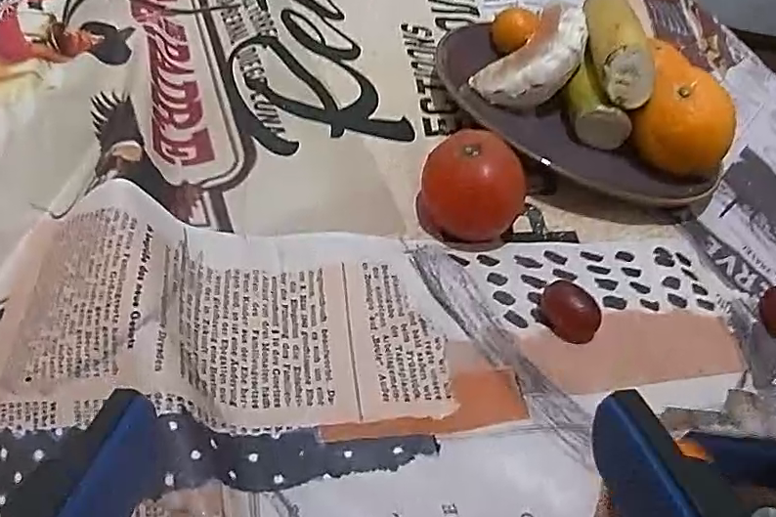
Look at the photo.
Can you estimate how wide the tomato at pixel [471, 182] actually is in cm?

4.8 centimeters

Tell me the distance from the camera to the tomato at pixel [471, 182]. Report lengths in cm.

25.6 centimeters

